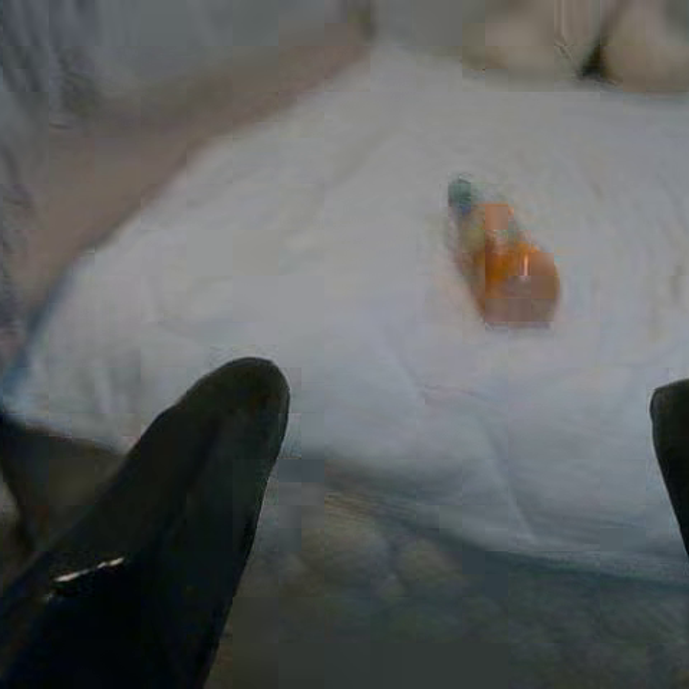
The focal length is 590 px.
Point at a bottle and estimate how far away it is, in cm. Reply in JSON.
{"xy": [513, 280], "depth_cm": 40.9}
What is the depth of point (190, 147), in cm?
60.0
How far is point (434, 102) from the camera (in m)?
0.889
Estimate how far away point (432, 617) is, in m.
0.425
